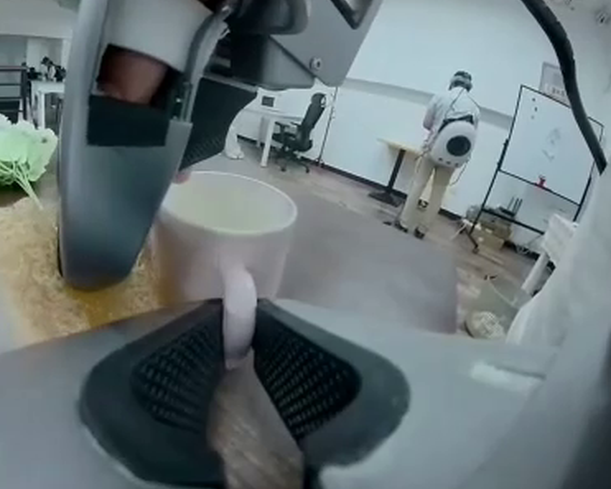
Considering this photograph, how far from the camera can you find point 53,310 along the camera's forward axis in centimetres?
7.5

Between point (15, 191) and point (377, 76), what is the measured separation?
3669mm

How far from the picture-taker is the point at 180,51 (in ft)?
0.17

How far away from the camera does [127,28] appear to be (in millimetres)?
36

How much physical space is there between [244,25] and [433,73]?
3.57 metres

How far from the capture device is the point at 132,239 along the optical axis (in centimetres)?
8.1

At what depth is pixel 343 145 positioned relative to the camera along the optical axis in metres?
3.44

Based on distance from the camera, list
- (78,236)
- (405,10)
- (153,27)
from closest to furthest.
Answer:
(153,27), (78,236), (405,10)

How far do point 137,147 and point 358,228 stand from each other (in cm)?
34.5

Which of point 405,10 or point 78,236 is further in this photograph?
point 405,10

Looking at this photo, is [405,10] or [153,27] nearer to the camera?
[153,27]

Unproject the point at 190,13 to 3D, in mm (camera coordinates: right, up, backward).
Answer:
(-31, 69, -49)

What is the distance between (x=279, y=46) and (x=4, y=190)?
379 mm

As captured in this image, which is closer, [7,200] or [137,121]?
[137,121]

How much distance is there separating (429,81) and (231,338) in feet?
11.82

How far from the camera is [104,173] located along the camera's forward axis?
0.06m

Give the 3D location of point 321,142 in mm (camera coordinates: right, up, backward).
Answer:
(293, 1484, -3543)

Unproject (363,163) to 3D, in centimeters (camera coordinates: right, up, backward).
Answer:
(83.3, 108.3, -342.2)

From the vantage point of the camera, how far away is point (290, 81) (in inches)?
3.80

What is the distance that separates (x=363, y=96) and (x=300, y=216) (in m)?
3.40

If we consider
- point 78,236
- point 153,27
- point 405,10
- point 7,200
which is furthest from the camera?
point 405,10

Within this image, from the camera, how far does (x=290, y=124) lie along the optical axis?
3136 mm

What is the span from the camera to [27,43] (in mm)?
1367
